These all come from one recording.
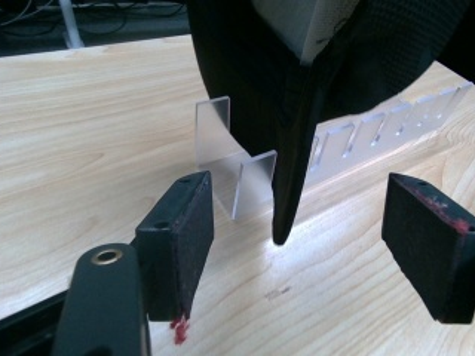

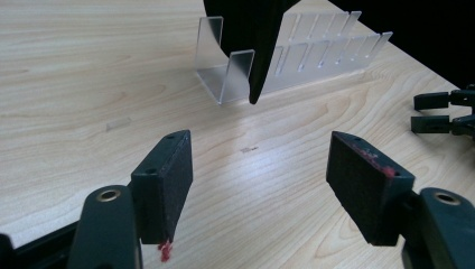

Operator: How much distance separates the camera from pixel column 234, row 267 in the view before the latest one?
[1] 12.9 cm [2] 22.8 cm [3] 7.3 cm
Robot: 2
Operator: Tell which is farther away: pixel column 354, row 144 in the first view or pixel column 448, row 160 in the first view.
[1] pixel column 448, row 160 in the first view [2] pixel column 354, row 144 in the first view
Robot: 1
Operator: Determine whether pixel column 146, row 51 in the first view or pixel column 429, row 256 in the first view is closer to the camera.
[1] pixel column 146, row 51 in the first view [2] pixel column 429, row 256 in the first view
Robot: 2
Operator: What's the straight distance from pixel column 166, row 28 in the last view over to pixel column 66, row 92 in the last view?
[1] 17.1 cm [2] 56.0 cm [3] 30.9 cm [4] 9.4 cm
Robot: 1
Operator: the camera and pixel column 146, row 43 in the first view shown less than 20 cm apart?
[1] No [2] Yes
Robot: 1
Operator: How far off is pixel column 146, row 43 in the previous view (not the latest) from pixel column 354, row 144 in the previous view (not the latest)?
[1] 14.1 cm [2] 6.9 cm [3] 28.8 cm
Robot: 3
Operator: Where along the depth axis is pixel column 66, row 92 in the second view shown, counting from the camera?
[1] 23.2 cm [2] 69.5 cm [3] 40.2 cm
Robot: 1
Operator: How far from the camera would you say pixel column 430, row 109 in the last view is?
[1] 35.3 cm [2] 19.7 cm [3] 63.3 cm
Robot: 1
